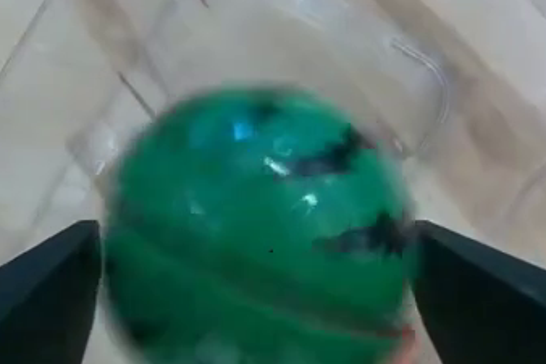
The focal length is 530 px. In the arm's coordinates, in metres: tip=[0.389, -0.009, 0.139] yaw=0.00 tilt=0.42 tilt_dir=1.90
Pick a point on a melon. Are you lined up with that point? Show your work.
Melon: at (259, 249)
Where the gripper would land: (269, 242)
Error right in the image: about -0.001 m
Error up in the image: about 0.001 m
Image right, in the arm's axes = (cos(yaw), sin(yaw)) = (cos(0.00), sin(0.00)) = (1.000, 0.000)
Image up, in the arm's axes = (-sin(yaw), cos(yaw)) = (0.000, 1.000)
Move = error right * image right + error up * image up = -0.001 * (1.000, 0.000) + 0.001 * (0.000, 1.000) = (-0.001, 0.001) m
New position = tip + move = (0.389, -0.009) + (-0.001, 0.001) = (0.388, -0.008) m
Distance to move = sqrt((-0.001)^2 + 0.001^2) = 0.001 m
Lined up (within 0.02 m)? 0.001 < 0.02, so yes
